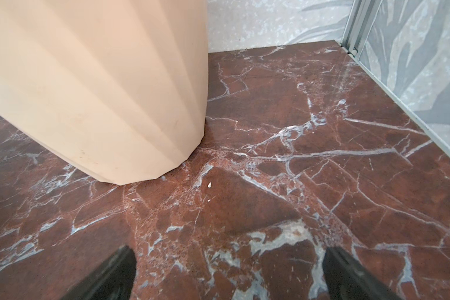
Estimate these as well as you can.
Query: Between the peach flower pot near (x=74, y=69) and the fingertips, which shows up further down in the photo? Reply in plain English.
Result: The fingertips are further down in the photo.
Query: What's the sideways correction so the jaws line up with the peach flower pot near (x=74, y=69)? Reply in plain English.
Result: Measured sideways from the fingers, the position of the peach flower pot near (x=74, y=69) is 8.1 cm to the left.
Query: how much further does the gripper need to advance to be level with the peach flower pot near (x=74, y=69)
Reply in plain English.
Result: Looking down the gripper's axis, the fingertips are behind the peach flower pot near (x=74, y=69) by 4.4 cm.
